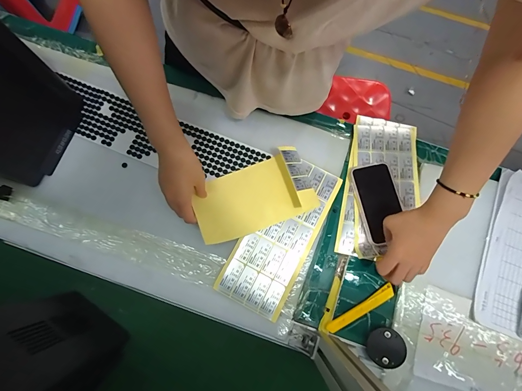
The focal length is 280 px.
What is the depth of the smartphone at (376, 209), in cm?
51.9
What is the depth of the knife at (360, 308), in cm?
48.0
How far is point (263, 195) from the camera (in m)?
0.47
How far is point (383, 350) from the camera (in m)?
0.46
